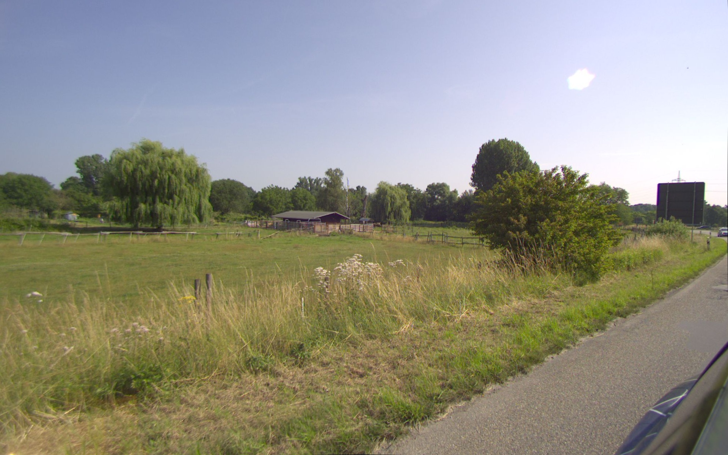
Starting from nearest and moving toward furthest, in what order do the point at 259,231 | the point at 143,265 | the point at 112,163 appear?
1. the point at 143,265
2. the point at 112,163
3. the point at 259,231

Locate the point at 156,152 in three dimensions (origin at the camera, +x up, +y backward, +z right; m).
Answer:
(10.24, -56.46, -30.47)

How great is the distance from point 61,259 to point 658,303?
104ft

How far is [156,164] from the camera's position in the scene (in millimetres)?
53786

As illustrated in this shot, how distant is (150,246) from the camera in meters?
37.3

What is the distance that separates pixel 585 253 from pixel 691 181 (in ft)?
95.8

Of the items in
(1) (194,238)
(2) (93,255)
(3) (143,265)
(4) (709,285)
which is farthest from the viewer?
(1) (194,238)

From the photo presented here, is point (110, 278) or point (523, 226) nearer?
point (523, 226)

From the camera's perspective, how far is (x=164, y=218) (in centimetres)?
5307

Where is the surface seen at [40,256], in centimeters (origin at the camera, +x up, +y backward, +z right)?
(-229, -2728, -2313)

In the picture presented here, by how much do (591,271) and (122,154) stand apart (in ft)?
191

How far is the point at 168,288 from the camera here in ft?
51.8

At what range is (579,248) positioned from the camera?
1182 cm

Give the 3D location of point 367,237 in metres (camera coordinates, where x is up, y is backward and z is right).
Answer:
(-2.13, -56.83, 1.29)

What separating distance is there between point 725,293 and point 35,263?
31710mm

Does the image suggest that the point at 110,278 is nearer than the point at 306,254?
Yes

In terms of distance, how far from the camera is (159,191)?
5381cm

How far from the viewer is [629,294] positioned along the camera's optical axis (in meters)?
7.86

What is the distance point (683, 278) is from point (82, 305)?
746 inches

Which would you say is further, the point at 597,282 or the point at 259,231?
the point at 259,231

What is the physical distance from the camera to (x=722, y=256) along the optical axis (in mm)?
18726

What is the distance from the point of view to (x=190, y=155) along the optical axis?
202 feet

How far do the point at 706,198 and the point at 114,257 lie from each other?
46449mm
